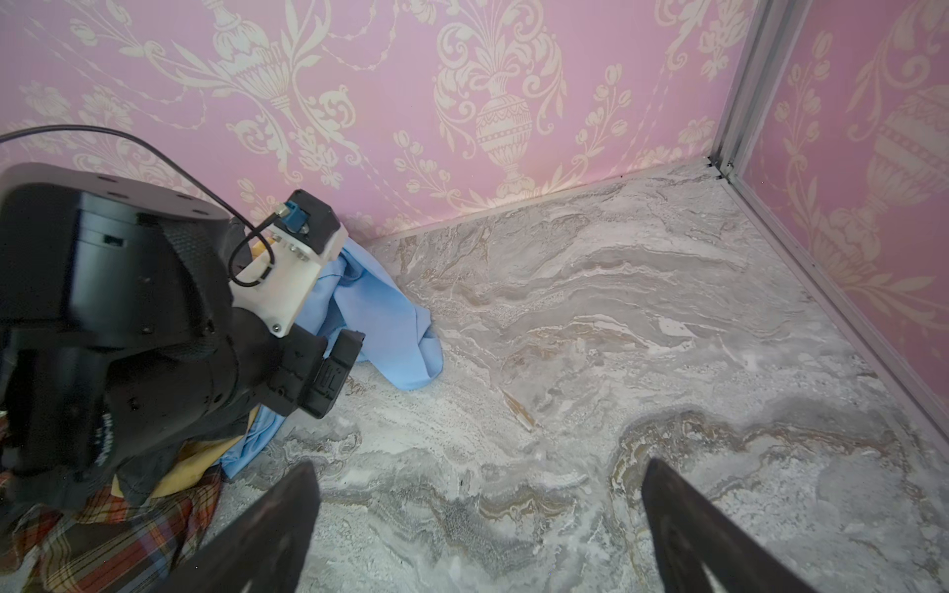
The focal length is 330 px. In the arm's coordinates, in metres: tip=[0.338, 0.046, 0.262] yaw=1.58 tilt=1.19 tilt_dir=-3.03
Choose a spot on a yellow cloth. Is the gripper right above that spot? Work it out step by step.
Yellow cloth: pixel (199, 453)
Spot straight below the gripper: (549, 554)
Error right in the picture ≈ -0.367 m
Error up in the picture ≈ 0.089 m
Picture right, in the arm's axes = (cos(yaw), sin(yaw)) = (cos(1.58), sin(1.58)) = (-0.009, 1.000)
Picture up, in the arm's axes = (-sin(yaw), cos(yaw)) = (-1.000, -0.009)
Move = error right * picture right + error up * picture up = -0.367 * (-0.009, 1.000) + 0.089 * (-1.000, -0.009) = (-0.086, -0.368) m
New position = tip + move = (0.338, 0.046) + (-0.086, -0.368) = (0.252, -0.322) m
Distance to move = sqrt((-0.086)^2 + (-0.368)^2) = 0.378 m
Lined up (within 0.02 m)? 0.378 >= 0.02, so no
